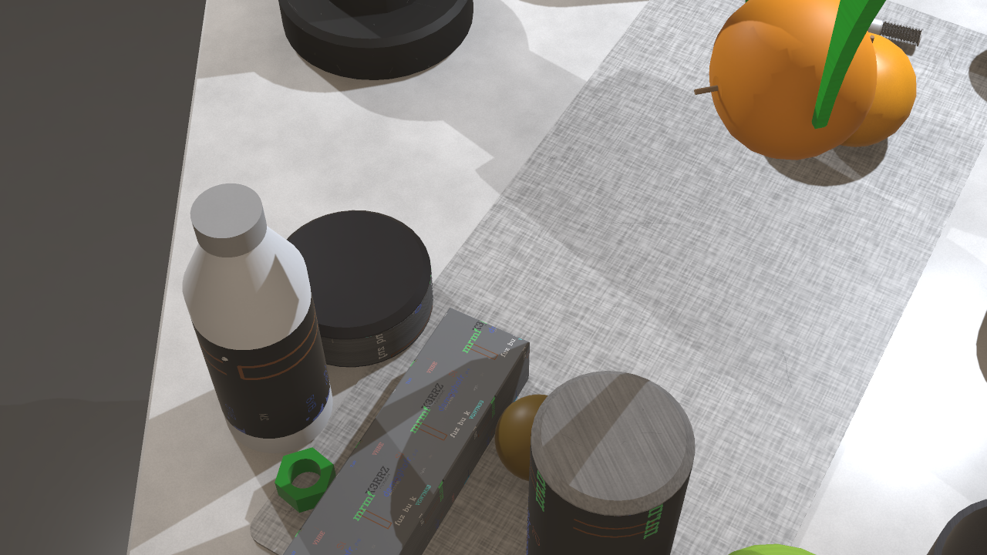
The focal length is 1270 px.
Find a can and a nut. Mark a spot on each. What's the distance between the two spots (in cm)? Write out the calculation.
Can: at (365, 284), depth ≈ 66.1 cm
Nut: at (298, 467), depth ≈ 62.9 cm
Difference across the image ≈ 9.5 cm
Depth difference = 66.1 − 62.9 = 3.2 cm
Straight-line distance = √(difference across the image² + depth difference²) = √(9.5² + 3.2²) = 10.0 cm
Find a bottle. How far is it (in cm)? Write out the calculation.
Pixel: (256, 323)
Opposite edges: (197, 336), (312, 299)
Apparent span = √((312 − 197)² + (336 − 299)²) = 121 px
Real span ≈ 5.4 cm
Depth = focal length × real span ÷ apparent span = 1270 × 5.4 ÷ 121 = 56.7 cm
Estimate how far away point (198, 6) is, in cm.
215.3
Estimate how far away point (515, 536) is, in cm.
61.4
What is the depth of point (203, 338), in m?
0.57
